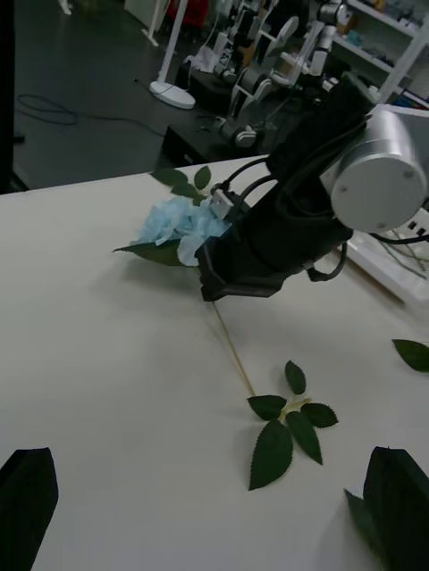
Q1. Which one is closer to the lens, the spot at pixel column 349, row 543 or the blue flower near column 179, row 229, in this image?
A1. The spot at pixel column 349, row 543

